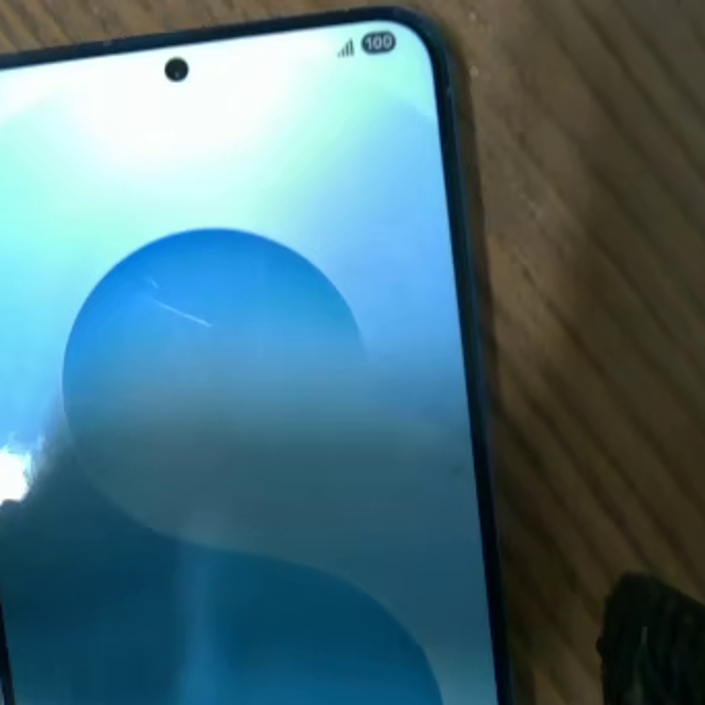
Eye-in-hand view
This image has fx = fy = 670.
need to line up on the phone at (x=194, y=188), how much each way
In cm, please. Adjust 1.3 cm left and 5.3 cm up.
Approach-axis distance from fingertips to the phone at (x=194, y=188), please. In cm, please. The phone at (x=194, y=188) is 3.0 cm ahead.
